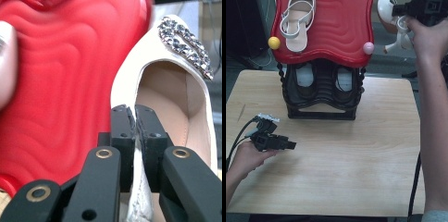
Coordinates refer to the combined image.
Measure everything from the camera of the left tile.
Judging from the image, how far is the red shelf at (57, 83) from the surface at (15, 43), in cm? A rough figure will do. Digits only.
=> 9
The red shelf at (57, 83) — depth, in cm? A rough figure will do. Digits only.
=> 24
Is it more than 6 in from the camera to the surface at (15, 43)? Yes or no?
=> Yes.
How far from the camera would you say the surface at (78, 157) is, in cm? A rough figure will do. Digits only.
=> 21
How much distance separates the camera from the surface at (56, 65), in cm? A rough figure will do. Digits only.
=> 25
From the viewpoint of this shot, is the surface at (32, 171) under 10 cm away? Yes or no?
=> No.
